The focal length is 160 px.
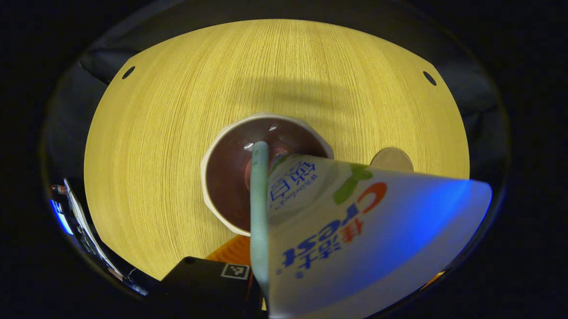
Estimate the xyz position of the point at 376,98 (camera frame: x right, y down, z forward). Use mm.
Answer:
(160, -120, 216)

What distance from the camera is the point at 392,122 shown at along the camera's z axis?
216 mm

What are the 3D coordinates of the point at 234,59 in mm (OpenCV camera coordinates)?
(-79, -185, 194)

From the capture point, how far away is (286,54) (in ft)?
0.664

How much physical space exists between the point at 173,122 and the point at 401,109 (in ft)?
1.293

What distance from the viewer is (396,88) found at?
219 mm

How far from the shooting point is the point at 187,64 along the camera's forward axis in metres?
0.180

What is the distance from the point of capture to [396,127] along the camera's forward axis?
216mm

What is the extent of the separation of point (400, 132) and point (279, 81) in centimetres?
22.7

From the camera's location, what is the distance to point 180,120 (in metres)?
0.182

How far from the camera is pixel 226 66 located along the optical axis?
0.193 m

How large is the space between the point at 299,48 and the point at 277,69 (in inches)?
2.81

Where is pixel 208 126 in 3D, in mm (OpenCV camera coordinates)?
(-100, -51, 185)

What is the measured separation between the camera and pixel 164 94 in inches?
7.08

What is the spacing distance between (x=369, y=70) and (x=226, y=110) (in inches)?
10.44

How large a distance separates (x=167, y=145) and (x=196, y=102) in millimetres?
82

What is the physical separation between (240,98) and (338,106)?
0.140 meters

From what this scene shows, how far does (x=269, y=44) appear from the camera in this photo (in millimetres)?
198
